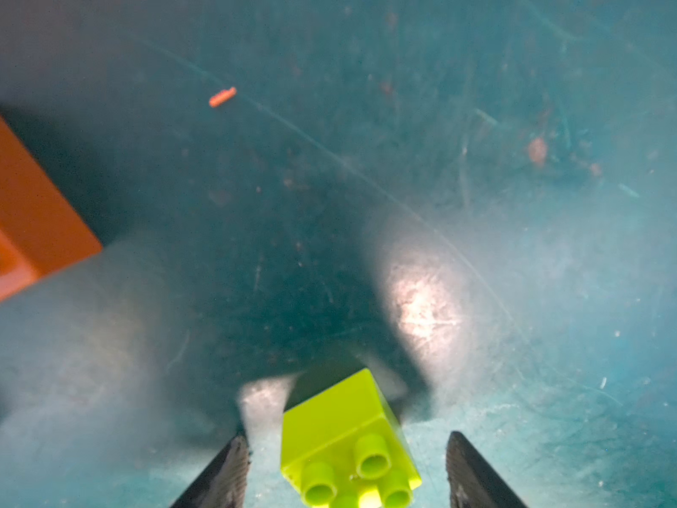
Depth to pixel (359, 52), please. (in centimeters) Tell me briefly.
The estimated depth of pixel (359, 52) from the camera is 6.3 centimeters.
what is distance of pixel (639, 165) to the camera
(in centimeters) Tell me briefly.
Pixel (639, 165) lies at roughly 7.8 centimeters from the camera.
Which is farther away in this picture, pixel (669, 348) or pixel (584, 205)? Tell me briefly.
Out of pixel (669, 348) and pixel (584, 205), the one further from the camera is pixel (669, 348).
